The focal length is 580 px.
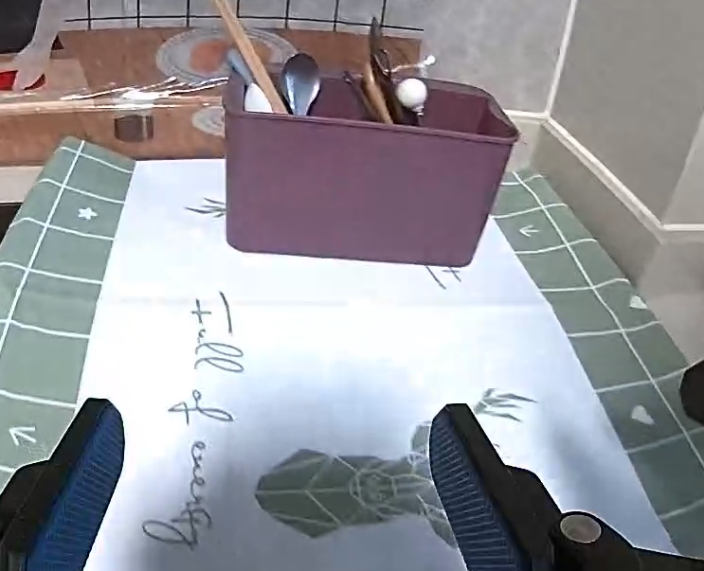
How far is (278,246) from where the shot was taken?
393 mm

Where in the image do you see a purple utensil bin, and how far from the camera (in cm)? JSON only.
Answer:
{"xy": [358, 185], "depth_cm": 36.6}

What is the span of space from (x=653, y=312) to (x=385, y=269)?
8.51 inches

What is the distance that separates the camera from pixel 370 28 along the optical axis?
17.76 inches

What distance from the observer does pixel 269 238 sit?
0.39 metres

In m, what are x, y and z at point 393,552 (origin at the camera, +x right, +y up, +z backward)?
(0.021, -0.119, -0.240)

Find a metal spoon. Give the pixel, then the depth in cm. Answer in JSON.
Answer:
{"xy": [301, 82], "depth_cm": 37.9}

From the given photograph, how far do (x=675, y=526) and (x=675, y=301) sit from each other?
220mm

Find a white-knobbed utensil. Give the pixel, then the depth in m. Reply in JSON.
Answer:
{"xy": [412, 95], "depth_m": 0.387}

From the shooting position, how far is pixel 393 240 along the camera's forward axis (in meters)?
0.40

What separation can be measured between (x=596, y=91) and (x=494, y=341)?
0.879 ft

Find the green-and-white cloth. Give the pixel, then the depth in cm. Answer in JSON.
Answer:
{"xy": [27, 298], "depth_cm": 30.6}

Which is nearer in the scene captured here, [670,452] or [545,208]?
[670,452]

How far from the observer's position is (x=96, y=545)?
0.21 meters

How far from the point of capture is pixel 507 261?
0.43 m

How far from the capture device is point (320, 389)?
31.0cm

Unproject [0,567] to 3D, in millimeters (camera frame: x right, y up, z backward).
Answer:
(-47, -40, -62)

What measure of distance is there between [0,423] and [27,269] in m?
0.12

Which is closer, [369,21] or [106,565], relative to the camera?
[106,565]

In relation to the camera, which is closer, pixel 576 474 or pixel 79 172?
pixel 576 474

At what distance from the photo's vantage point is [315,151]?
1.138 feet

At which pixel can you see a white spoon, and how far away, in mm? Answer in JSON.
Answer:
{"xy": [259, 101], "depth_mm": 363}
